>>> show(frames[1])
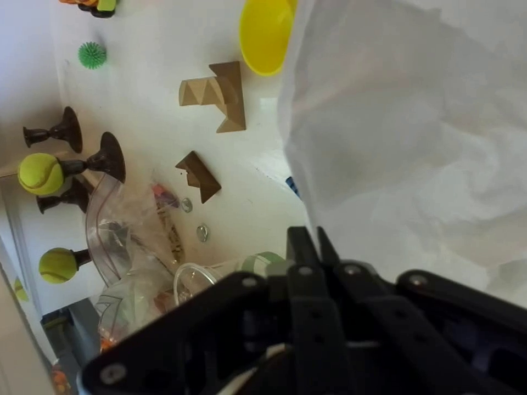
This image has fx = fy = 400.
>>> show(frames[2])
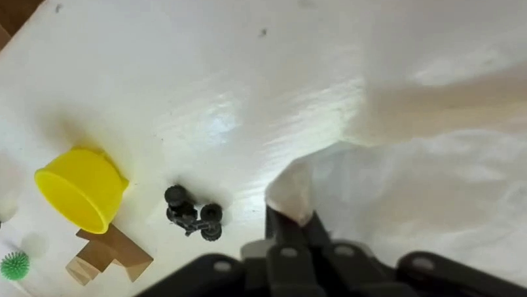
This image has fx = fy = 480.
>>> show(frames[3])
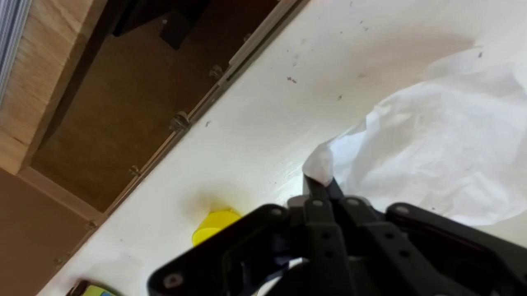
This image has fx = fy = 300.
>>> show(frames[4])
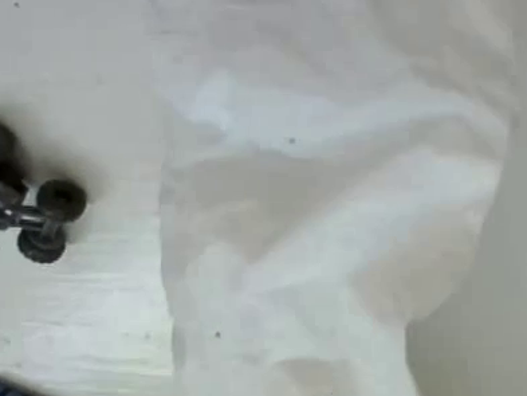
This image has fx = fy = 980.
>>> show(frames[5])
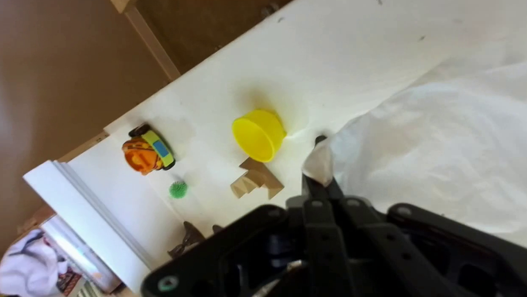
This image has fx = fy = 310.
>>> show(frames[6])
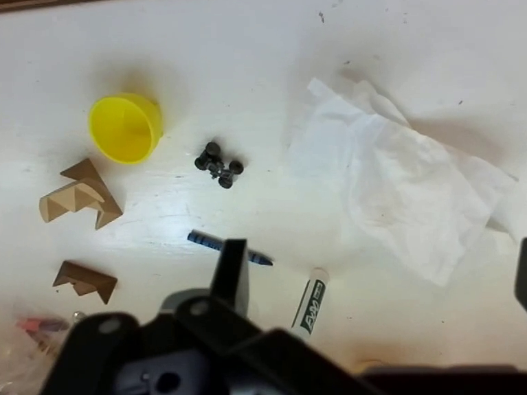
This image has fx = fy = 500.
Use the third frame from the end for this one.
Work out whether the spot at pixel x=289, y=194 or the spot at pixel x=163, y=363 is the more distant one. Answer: the spot at pixel x=163, y=363
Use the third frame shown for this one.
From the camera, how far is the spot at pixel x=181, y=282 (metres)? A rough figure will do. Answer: 0.08 m
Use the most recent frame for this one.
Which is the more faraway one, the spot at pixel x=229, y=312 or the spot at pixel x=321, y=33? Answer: the spot at pixel x=321, y=33
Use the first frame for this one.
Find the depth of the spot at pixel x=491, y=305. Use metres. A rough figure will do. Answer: 0.11 m
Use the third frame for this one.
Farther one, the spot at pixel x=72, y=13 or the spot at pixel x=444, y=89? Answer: the spot at pixel x=72, y=13
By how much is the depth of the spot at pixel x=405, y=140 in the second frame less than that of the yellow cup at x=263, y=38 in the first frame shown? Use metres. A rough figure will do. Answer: 0.12 m
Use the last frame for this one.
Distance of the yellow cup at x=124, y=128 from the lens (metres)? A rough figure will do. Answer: 0.44 m
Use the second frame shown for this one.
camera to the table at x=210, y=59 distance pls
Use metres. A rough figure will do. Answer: 0.21 m
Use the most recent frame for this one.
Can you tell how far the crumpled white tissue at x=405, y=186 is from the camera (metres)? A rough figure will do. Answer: 0.42 m
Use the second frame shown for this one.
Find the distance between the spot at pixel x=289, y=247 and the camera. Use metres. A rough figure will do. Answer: 0.13 m
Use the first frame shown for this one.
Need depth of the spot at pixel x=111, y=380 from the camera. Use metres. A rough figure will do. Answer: 0.08 m
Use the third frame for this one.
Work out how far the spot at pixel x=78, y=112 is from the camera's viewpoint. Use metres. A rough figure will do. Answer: 1.47 m
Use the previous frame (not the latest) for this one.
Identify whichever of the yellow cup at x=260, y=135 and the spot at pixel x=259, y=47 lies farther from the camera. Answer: the yellow cup at x=260, y=135
